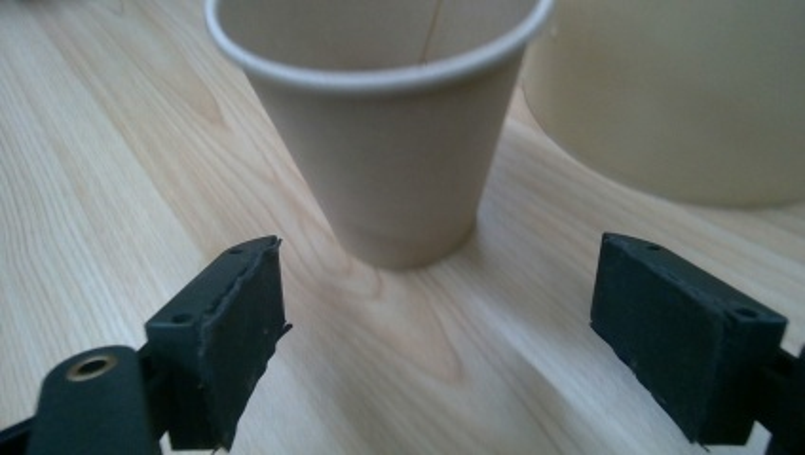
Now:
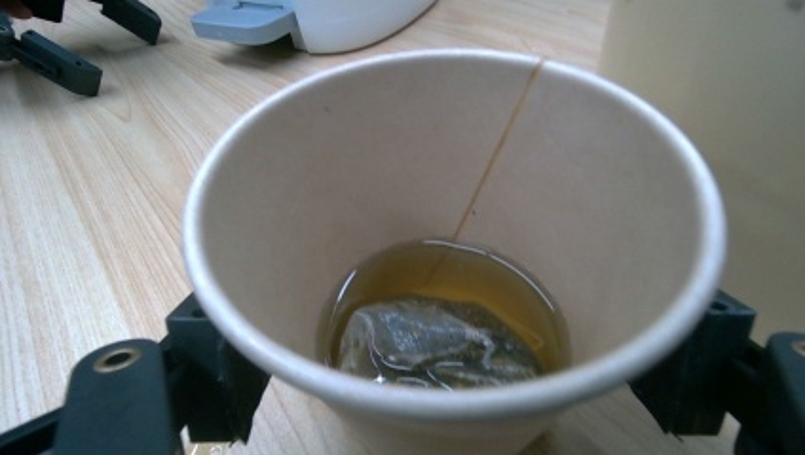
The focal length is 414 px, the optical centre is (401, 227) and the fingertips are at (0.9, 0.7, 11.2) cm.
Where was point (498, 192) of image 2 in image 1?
[443, 39]
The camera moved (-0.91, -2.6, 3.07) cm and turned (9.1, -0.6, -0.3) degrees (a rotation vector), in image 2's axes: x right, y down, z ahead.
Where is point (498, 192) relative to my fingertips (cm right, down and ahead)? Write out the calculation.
Same point in image 1: (443, 39)
Lens distortion: small
With the camera's turn undone = (443, 39) rotated by (-9.1, 0.6, 0.3) degrees = (446, 114)
Shift in y = 114 − 192 = -78 px
Pixels from centre = 114 − 227 = -113 px
Depth = (focal length × move down − pixels from centre × move ahead) ÷ shift = (414 × (-2.6) − (-113) × 3.07) ÷ (-78) = (-1076.4 − (-346.91)) ÷ (-78) = -729.49 ÷ (-78) = 9.4 cm
Right of the camera = (x − centre x) × depth ÷ focal length = (498 − 401) × 9.4 ÷ 414 = 2.2 cm
Down from the camera = (y − centre y) × depth ÷ focal length = (192 − 227) × 9.4 ÷ 414 = -0.8 cm
From the fingertips = (right, down, depth) − fingertips = (2.2, -0.8, 9.4) − (0.9, 0.7, 11.2) = (1.3, -1.5, -1.8) cm
Would the fingertips close on that exact spot? no
